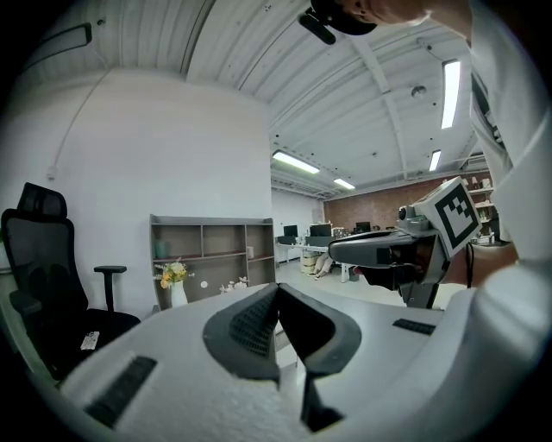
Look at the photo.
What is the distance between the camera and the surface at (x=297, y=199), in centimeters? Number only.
477.2
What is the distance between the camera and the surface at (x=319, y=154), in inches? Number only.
104.8
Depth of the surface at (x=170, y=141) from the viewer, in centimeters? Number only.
72.0
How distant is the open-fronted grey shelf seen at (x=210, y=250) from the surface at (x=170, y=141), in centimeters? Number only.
88.2
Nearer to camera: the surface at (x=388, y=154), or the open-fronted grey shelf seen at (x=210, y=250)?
open-fronted grey shelf seen at (x=210, y=250)
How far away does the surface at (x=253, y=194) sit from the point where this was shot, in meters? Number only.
1.136
